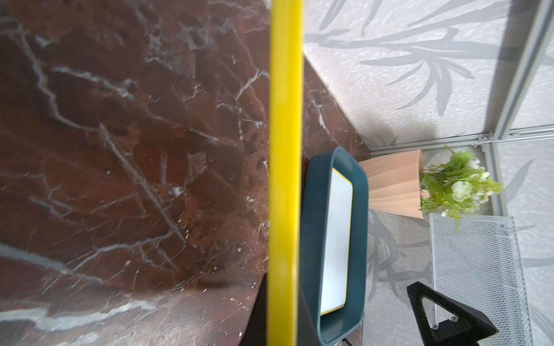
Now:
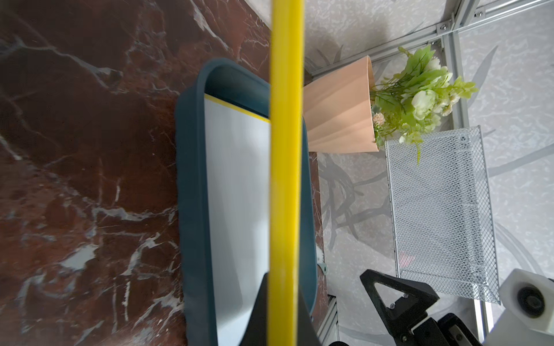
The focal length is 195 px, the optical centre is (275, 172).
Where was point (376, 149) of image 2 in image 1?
[421, 216]
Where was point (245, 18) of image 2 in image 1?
[338, 116]
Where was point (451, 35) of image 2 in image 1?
[490, 144]
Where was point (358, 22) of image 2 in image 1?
[413, 124]
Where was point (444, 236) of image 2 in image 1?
[485, 313]
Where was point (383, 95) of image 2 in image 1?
[429, 178]
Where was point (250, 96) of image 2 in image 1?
[341, 163]
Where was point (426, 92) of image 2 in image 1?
[463, 182]
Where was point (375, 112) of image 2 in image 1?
[422, 189]
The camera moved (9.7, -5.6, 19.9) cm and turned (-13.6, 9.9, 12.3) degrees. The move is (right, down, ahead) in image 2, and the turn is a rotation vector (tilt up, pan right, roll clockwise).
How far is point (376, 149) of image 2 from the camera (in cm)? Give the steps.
In image 1: (421, 216)
Lens distortion: small
Corrected for the turn = (421, 216) rotated by (13.6, -9.9, -12.3) degrees = (374, 142)
Shift in y = 142 - 149 = -7 px, too small to triangulate
Estimated depth ~ 42.8 cm
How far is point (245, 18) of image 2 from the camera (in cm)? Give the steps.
In image 1: (338, 116)
Lens distortion: small, but non-square pixels can throw off triangulation
Estimated depth ~ 36.1 cm
